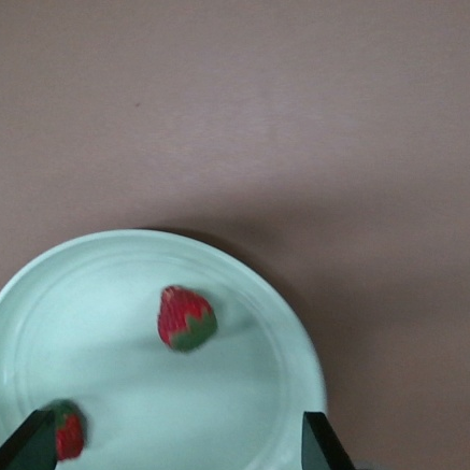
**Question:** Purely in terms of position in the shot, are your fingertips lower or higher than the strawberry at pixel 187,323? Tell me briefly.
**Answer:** In the shot, the fingertips appear lower than the strawberry at pixel 187,323.

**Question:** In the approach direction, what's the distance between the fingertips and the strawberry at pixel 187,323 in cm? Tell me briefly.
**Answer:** Around 5.1 cm forward.

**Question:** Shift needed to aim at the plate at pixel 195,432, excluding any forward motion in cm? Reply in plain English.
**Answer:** 0.3 cm to the right and 4.7 cm down in the gripper's frame.

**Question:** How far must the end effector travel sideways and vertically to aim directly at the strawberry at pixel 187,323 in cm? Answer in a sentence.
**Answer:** Translate 0.1 cm to the right and 2.7 cm up.

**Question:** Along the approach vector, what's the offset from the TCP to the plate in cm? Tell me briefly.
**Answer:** 8.0 cm ahead.

